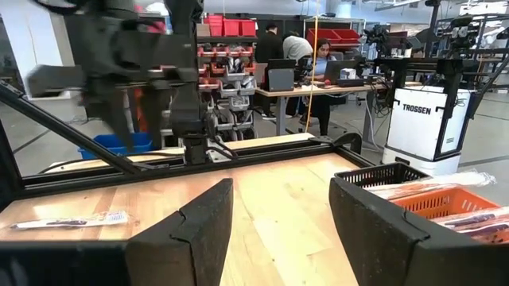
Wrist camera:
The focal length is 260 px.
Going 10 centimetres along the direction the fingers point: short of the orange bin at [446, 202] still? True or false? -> True.
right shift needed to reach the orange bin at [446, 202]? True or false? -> True.
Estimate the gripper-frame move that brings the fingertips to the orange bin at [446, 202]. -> Right 28.6 centimetres / down 16.9 centimetres / forward 24.4 centimetres.
